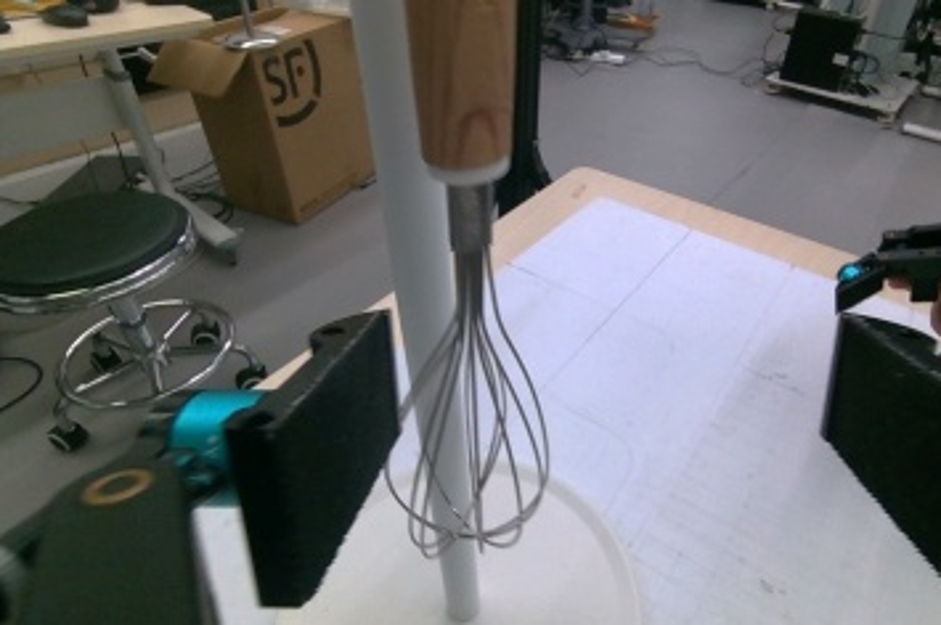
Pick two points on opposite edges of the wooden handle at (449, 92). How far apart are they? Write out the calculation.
True span ~ 2.0 cm
Endpoints: (414, 92), (512, 92)
Span in pixels = 512 - 414 = 98 px
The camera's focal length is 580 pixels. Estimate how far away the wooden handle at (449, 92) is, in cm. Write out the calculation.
Distance from the camera = focal length * true span / span in pixels = 580 * 2.0 / 98 = 11.8 cm
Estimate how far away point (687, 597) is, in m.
0.357
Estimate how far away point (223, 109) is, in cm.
160.5
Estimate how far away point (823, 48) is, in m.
2.907
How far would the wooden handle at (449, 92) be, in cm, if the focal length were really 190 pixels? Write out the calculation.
Distance from the camera = focal length * true span / span in pixels = 190 * 2.0 / 98 = 3.9 cm
